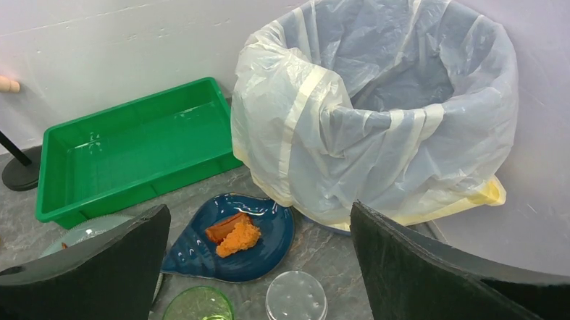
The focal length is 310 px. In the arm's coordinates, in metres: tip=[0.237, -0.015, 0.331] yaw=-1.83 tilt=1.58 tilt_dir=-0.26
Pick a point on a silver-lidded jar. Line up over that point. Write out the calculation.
Silver-lidded jar: pixel (295, 300)
Where the gripper would land: (283, 316)
Gap right in the picture ≈ 0.013 m
Gap up in the picture ≈ 0.015 m
Picture right, in the arm's axes = (cos(yaw), sin(yaw)) = (cos(-1.83), sin(-1.83)) = (-0.256, -0.967)
Picture up, in the arm's axes = (-sin(yaw), cos(yaw)) = (0.967, -0.256)
Move = gap right × picture right + gap up × picture up = 0.013 × (-0.256, -0.967) + 0.015 × (0.967, -0.256) = (0.011, -0.016) m
Goal = tip + move = (0.237, -0.015) + (0.011, -0.016) = (0.248, -0.031) m
Distance to move = √(0.011² + (-0.016)²) = 0.019 m
Lined up already (within 0.02 m)? 0.019 < 0.02, so yes
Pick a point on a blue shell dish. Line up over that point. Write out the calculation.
Blue shell dish: pixel (191, 260)
Where the gripper would land: (283, 316)
Gap right in the picture ≈ -0.143 m
Gap up in the picture ≈ 0.122 m
Picture right, in the arm's axes = (cos(yaw), sin(yaw)) = (cos(-1.83), sin(-1.83)) = (-0.256, -0.967)
Picture up, in the arm's axes = (-sin(yaw), cos(yaw)) = (0.967, -0.256)
Move = gap right × picture right + gap up × picture up = -0.143 × (-0.256, -0.967) + 0.122 × (0.967, -0.256) = (0.155, 0.107) m
Goal = tip + move = (0.237, -0.015) + (0.155, 0.107) = (0.392, 0.092) m
Distance to move = √(0.155² + 0.107²) = 0.188 m
Lined up already (within 0.02 m)? 0.188 ≥ 0.02, so no
